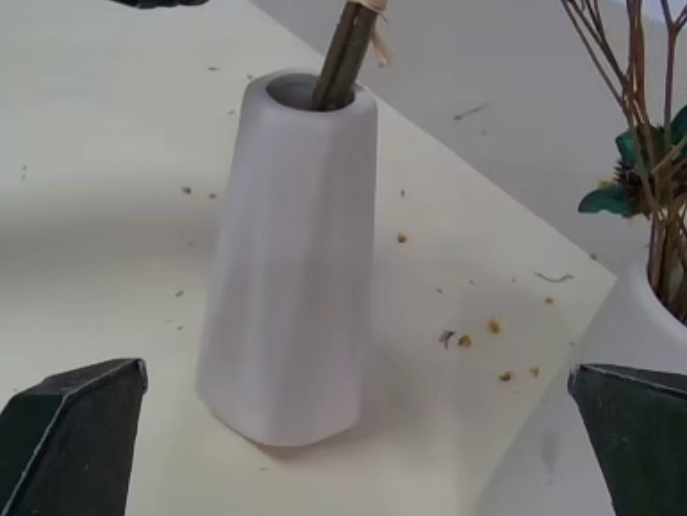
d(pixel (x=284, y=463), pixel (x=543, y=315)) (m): 0.18
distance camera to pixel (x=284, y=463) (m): 0.30
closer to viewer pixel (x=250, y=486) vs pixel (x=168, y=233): pixel (x=250, y=486)
